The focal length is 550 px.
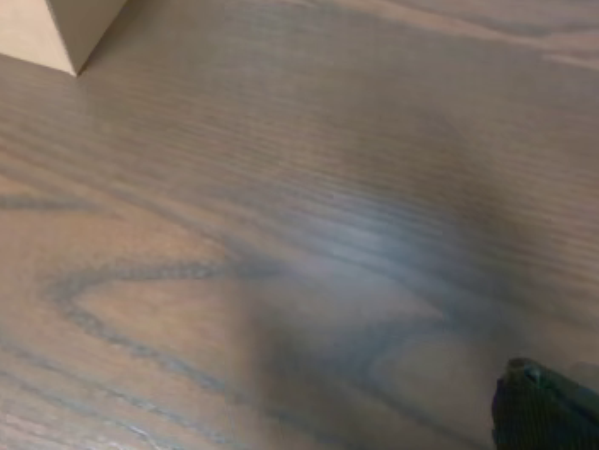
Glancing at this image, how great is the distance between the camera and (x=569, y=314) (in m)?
0.275

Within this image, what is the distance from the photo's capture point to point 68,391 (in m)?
0.235

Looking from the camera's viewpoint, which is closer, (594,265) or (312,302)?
(312,302)

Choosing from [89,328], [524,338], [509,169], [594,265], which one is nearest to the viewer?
[89,328]

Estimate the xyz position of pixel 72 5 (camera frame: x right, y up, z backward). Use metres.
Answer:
(-0.124, 0.120, -0.283)

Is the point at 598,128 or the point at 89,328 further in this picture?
the point at 598,128

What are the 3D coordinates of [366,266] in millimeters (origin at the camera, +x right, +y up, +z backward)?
(31, -20, -276)

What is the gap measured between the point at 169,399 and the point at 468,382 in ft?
0.430

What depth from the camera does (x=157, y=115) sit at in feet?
0.998

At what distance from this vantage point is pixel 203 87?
1.037ft

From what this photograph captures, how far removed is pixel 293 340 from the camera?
0.256 meters

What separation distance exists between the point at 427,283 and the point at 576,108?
0.474 ft

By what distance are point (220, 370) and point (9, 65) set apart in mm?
224

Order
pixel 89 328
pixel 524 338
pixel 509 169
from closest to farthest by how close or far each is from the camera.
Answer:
pixel 89 328, pixel 524 338, pixel 509 169

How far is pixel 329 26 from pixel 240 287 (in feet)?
0.591

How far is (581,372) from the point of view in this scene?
263 mm

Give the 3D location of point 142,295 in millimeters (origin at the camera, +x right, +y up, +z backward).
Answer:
(-75, -34, -257)

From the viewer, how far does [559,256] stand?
11.36 inches

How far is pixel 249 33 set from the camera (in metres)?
0.339

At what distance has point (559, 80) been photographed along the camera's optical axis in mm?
340

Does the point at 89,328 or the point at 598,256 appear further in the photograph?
the point at 598,256

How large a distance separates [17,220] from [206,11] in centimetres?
17.8
